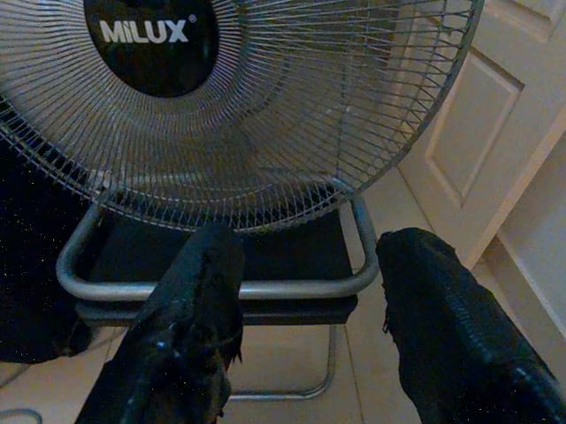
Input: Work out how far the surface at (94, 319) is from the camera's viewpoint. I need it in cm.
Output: 40.9
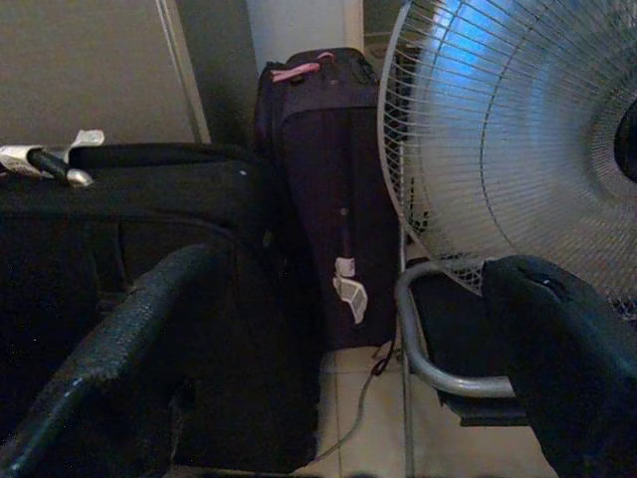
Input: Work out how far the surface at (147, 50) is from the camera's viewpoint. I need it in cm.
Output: 62.9
